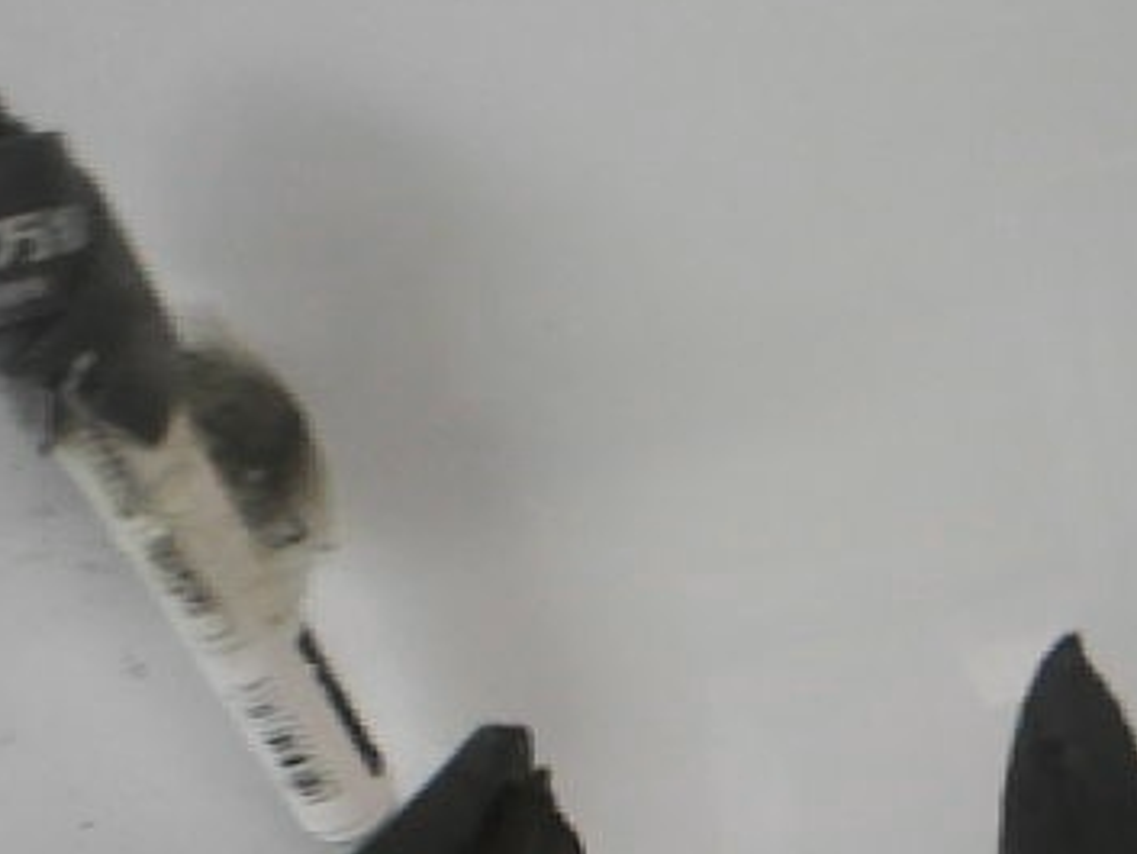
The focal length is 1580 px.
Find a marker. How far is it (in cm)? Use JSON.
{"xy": [185, 443], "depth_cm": 20.2}
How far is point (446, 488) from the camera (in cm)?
23.9
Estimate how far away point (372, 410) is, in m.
0.23
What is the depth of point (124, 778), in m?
0.25
